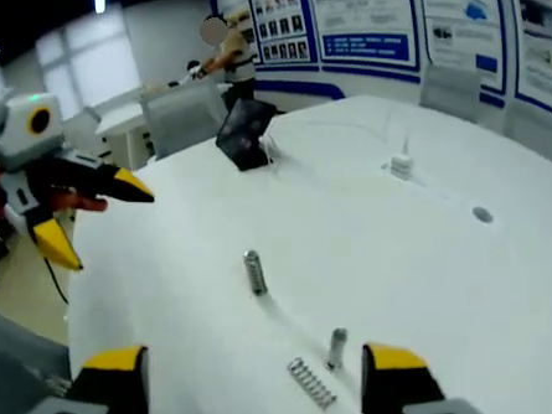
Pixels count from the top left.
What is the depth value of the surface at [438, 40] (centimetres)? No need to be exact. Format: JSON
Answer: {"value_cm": 140}
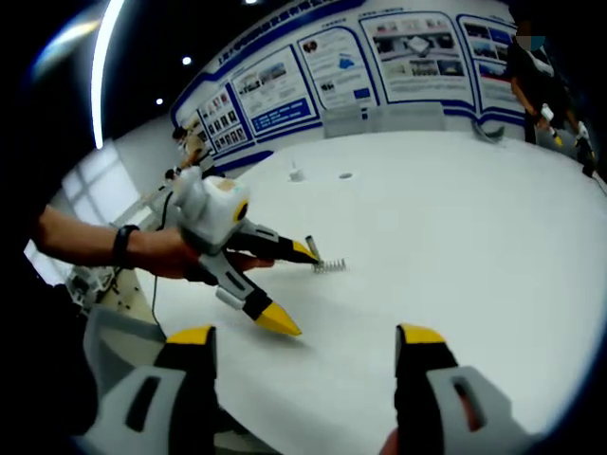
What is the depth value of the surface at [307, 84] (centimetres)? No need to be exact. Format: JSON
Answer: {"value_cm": 185}
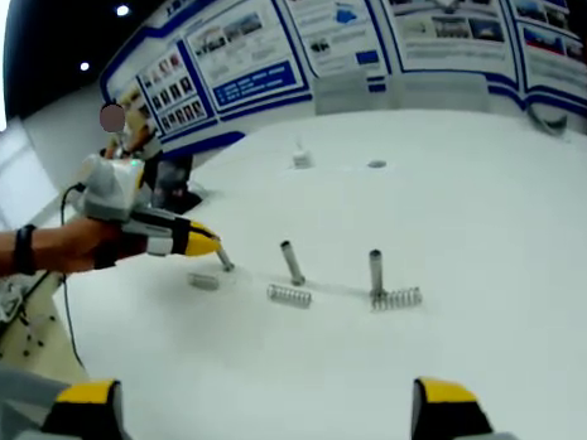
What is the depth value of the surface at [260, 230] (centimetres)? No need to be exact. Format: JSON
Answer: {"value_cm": 43}
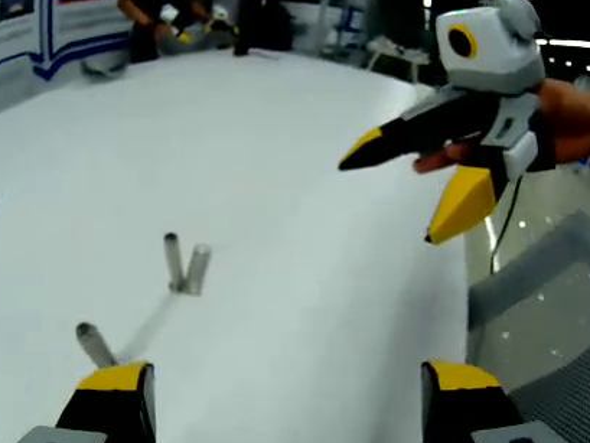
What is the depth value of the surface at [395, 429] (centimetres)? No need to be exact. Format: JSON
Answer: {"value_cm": 18}
